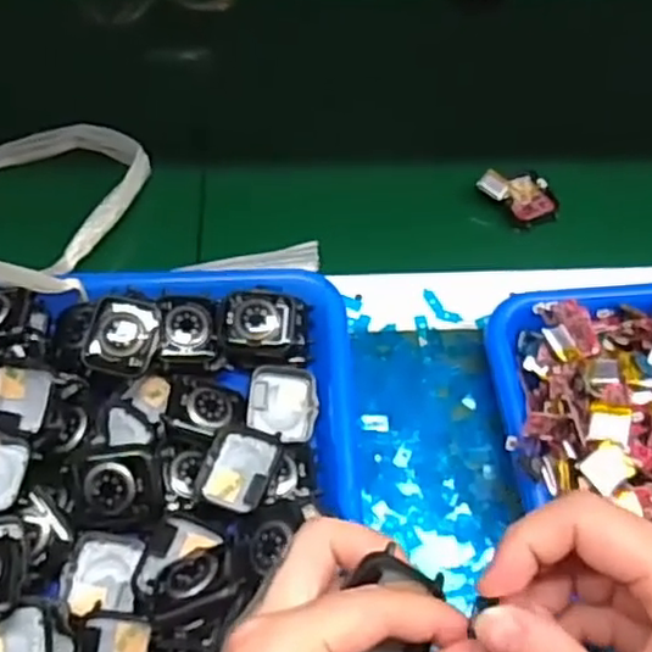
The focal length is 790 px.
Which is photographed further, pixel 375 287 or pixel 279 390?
pixel 375 287

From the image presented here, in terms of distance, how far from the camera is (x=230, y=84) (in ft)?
3.786

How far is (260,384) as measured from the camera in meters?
0.446

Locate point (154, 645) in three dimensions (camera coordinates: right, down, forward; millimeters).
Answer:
(-76, 140, 368)

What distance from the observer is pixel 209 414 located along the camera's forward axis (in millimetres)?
428

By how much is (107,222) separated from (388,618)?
0.313 meters

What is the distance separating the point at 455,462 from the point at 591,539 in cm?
18.3

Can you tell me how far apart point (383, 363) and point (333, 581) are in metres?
0.184

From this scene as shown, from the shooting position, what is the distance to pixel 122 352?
42.0 cm

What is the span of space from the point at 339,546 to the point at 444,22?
1.770 ft

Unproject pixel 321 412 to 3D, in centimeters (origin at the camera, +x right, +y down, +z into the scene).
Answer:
(-0.2, 4.6, 43.9)

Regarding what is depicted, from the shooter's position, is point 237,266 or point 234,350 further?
point 237,266

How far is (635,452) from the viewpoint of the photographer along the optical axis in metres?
0.392

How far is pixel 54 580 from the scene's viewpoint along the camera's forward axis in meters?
0.394

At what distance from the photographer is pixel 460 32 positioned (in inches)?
27.41

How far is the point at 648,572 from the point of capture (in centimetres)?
25.1

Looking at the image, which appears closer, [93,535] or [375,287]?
[93,535]

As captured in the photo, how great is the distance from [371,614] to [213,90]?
97.7cm

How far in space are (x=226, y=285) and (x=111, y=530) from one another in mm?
145

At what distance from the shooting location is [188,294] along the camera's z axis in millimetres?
457

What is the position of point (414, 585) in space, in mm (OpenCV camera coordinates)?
(33, 93, 298)
